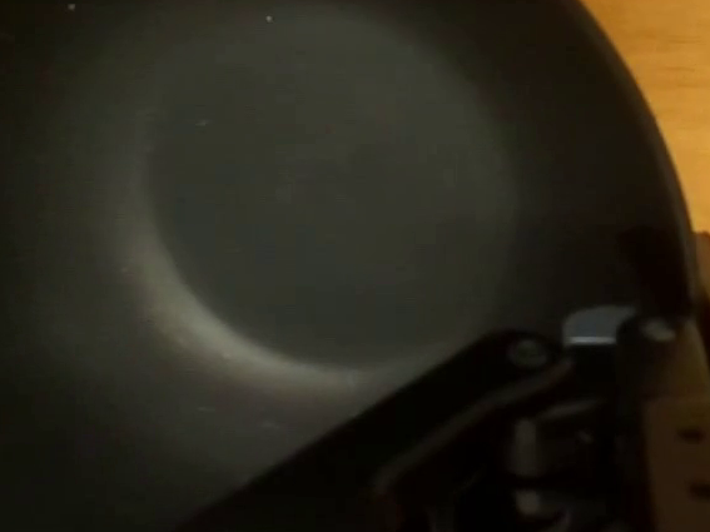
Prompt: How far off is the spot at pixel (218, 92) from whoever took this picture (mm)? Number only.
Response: 217

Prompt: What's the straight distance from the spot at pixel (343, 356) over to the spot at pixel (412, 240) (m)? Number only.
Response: 0.04

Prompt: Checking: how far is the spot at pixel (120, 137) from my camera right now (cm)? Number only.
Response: 22

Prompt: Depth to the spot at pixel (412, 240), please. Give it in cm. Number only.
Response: 22

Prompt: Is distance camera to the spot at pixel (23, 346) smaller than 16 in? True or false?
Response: True.

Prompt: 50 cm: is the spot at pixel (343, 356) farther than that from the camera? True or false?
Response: False.

